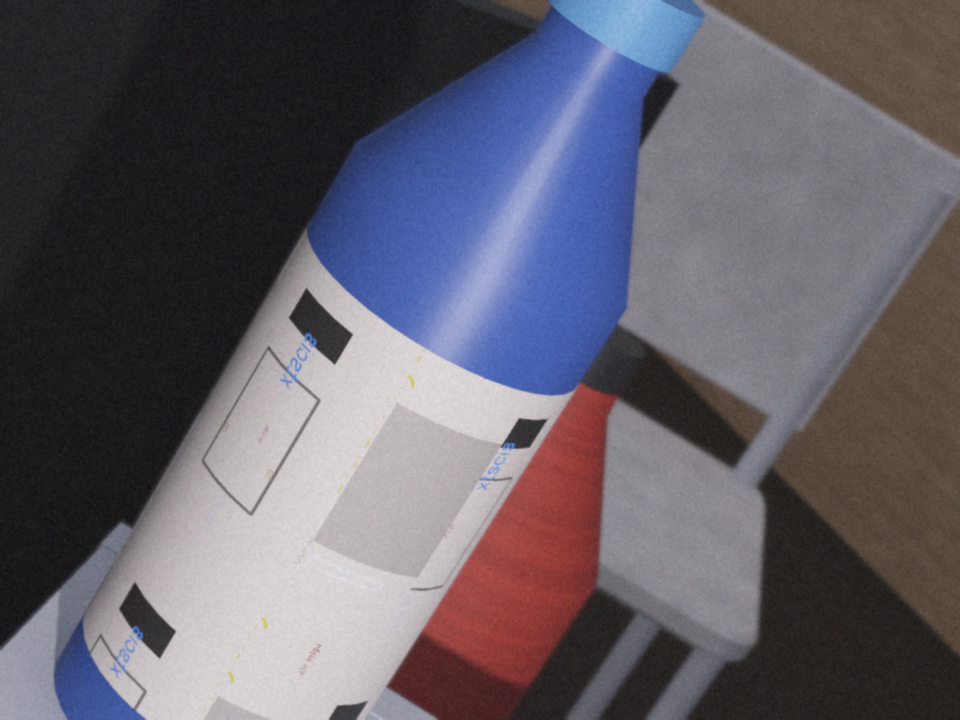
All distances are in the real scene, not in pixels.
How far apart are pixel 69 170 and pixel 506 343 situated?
43.3 cm

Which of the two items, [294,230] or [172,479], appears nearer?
[172,479]

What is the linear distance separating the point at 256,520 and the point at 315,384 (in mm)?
32

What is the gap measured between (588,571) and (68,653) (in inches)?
11.75

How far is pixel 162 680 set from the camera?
0.485 metres

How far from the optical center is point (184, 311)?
3.053 feet

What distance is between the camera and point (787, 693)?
3.190 m

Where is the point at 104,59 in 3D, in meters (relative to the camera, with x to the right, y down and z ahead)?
(-0.137, -0.109, 0.832)

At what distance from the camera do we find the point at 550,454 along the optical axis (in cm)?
75.9

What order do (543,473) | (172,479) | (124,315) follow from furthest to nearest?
(124,315) → (543,473) → (172,479)

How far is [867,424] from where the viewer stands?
392.7 cm

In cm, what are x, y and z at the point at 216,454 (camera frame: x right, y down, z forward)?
(-5.5, 2.0, 47.9)

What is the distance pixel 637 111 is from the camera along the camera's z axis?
0.465 metres

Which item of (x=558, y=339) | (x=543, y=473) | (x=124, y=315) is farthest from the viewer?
(x=124, y=315)

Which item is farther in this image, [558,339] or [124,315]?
[124,315]

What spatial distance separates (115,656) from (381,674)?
57mm

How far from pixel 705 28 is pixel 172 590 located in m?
1.791

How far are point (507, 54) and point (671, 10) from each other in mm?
36

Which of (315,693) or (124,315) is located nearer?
(315,693)

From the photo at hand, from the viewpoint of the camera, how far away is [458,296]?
1.481ft

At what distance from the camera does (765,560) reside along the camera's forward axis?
361.5 cm

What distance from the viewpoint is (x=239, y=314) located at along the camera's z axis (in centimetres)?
95.0

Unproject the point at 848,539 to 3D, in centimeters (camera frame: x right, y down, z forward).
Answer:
(63.1, 30.7, 391.4)
